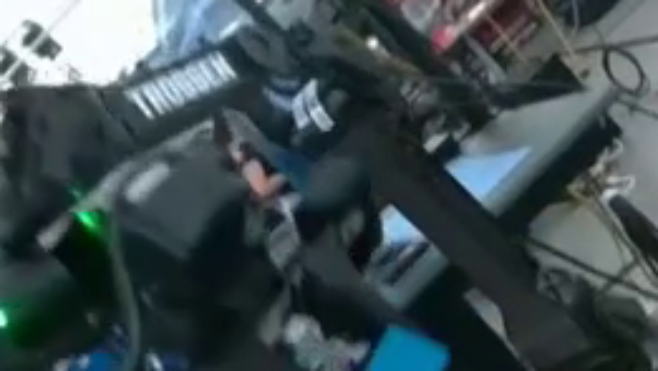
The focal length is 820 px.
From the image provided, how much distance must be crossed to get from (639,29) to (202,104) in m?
5.193

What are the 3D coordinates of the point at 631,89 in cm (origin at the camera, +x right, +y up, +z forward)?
(169.0, 52.6, 465.6)

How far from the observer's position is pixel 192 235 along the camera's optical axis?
0.355 metres

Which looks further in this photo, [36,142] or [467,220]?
[467,220]

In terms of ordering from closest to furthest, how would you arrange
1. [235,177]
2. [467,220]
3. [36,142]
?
[235,177], [36,142], [467,220]

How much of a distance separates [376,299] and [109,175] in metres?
0.146

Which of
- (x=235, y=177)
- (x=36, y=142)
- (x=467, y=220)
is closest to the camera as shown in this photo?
(x=235, y=177)

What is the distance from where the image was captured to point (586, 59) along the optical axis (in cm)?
538.2

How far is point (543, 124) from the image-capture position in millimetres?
1258

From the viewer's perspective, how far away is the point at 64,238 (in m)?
0.395

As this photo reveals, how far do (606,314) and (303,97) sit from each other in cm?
29.5

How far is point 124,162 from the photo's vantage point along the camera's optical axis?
426 mm

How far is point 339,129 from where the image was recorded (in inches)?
24.01

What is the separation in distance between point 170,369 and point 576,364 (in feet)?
1.327

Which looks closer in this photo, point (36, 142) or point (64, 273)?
point (64, 273)

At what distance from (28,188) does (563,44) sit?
511.4cm

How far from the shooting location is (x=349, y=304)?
38.6cm

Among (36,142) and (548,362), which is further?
(548,362)

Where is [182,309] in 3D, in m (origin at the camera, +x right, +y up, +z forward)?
(-0.066, -0.056, 0.367)

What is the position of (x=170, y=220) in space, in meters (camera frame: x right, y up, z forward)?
(-0.068, -0.016, 0.352)

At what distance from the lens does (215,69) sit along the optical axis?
53.0 cm

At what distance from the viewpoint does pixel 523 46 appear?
5.030 m

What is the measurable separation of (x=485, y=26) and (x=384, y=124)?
454.3 centimetres
